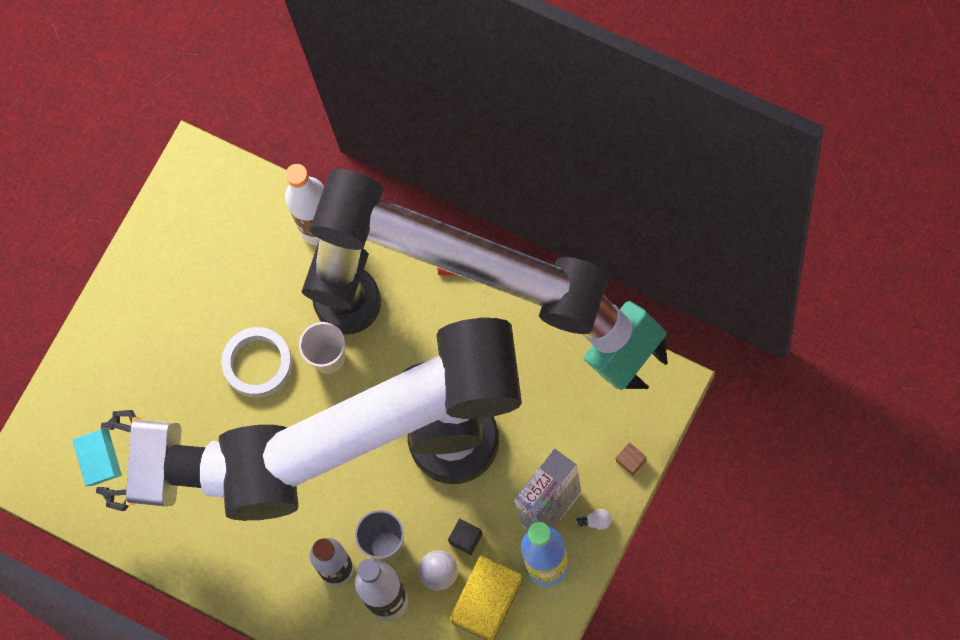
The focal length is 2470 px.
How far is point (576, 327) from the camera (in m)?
3.358
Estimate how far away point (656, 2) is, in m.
4.720
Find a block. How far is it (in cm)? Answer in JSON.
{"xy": [465, 536], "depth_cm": 353.1}
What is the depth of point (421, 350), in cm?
365.4
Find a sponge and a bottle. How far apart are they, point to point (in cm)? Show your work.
Sponge: pixel (486, 598), depth ≈ 350.6 cm
Bottle: pixel (544, 555), depth ≈ 337.9 cm
Offset in the image plane ≈ 10.8 cm
Depth offset = 350.6 − 337.9 = 12.7 cm
Straight-line distance = √(offset in the image plane² + depth offset²) = √(10.8² + 12.7²) = 16.7 cm
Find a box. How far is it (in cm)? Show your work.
Pixel: (97, 457)
Opposite edges: (90, 433), (103, 481)
Span in pixels = √((103 − 90)² + (481 − 433)²) = 50 px
Real span ≈ 7.0 cm
Depth = focal length × real span ÷ span in pixels = 2470 × 7.0 ÷ 50 = 345.8 cm
